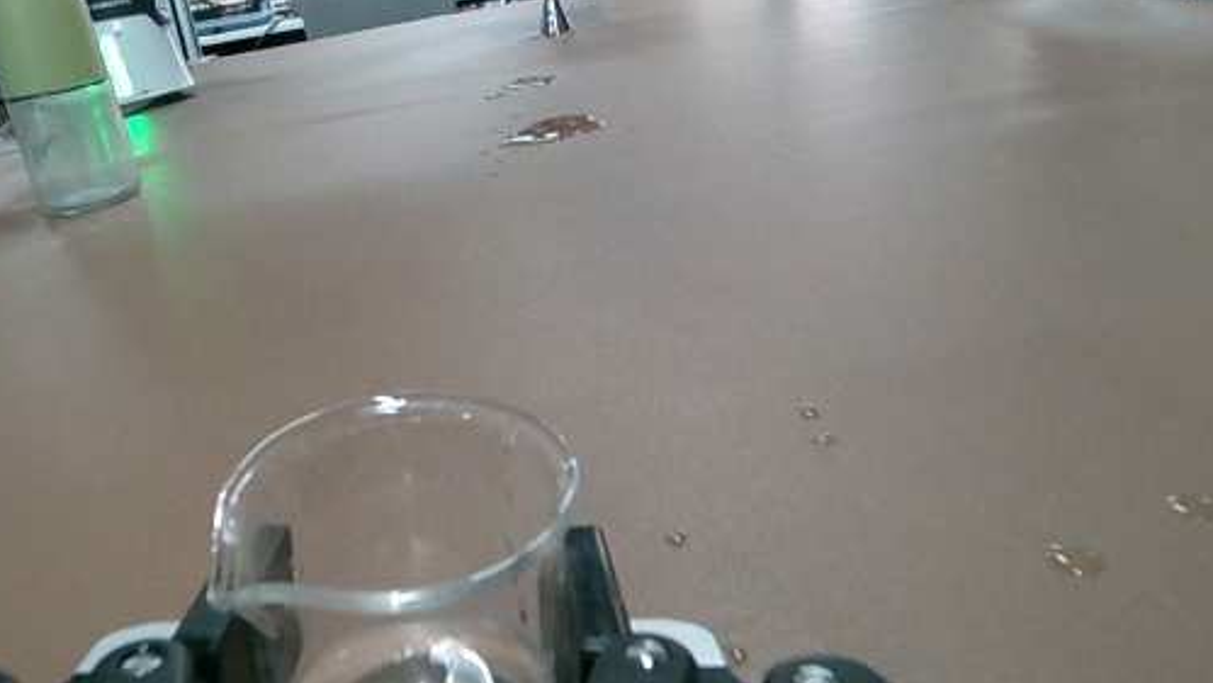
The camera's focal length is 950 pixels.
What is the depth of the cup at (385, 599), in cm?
13.5
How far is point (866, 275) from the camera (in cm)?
32.0
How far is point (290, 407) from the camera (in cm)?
30.4
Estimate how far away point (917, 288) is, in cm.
30.3
